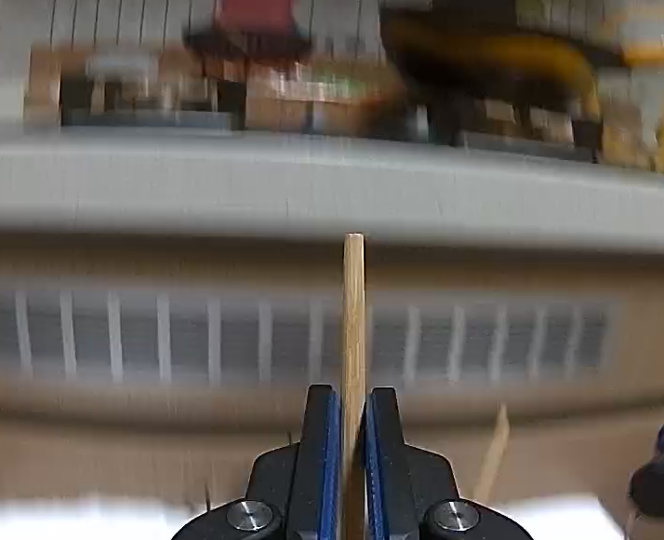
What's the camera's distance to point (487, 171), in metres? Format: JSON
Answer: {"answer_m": 0.386}
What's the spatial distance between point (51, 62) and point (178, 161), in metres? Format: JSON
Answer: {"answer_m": 0.676}
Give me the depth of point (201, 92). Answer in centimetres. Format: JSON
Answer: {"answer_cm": 60.4}
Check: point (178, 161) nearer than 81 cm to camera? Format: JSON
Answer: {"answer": true}
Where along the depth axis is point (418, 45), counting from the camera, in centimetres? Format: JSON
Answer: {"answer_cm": 62.7}
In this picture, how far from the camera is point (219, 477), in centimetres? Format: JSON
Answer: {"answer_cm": 45.5}
